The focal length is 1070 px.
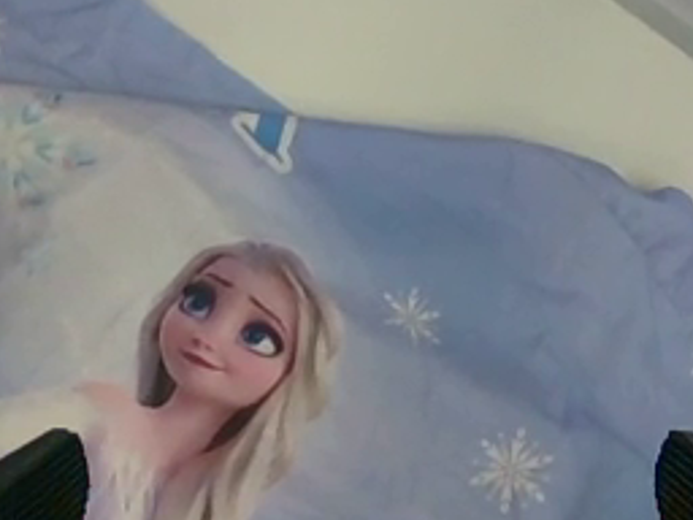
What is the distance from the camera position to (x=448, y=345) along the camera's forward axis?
541mm

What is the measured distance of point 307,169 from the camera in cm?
53.4

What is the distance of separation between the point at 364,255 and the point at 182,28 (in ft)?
0.464

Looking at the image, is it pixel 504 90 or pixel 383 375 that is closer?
pixel 383 375

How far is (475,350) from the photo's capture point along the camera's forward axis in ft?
1.792

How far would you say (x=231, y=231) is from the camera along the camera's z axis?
0.509m

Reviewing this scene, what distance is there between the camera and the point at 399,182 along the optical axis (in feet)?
1.815

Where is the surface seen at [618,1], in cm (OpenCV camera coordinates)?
(16.5, -15.6, 64.4)

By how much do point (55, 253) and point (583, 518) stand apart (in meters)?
0.299

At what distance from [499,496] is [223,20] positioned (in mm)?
276

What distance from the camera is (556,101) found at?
0.611 meters

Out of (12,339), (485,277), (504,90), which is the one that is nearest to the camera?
(12,339)

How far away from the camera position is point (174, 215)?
501 millimetres

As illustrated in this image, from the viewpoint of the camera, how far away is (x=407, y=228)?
548mm

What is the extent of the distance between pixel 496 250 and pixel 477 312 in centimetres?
3.7

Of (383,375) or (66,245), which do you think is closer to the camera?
(66,245)

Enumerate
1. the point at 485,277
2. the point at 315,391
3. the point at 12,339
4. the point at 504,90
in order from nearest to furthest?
the point at 12,339
the point at 315,391
the point at 485,277
the point at 504,90

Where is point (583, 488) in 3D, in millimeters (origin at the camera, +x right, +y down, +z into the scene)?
(126, 122, 554)

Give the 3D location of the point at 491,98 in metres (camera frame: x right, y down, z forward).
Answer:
(0.081, -0.089, 0.593)

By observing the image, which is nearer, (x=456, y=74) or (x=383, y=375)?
(x=383, y=375)

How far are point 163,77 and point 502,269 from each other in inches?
7.81

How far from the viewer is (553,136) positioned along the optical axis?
1.986ft

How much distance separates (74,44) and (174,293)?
12.5 cm
